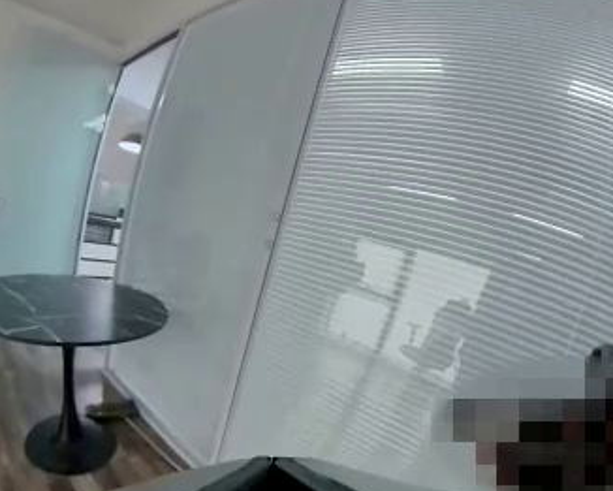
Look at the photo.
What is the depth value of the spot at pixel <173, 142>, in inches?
It's roughly 55.4 inches from the lens.
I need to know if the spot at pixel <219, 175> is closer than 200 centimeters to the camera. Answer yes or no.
Yes.
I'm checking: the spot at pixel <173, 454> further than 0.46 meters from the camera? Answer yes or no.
Yes.
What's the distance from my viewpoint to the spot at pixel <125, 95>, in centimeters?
225.1 centimeters or so.
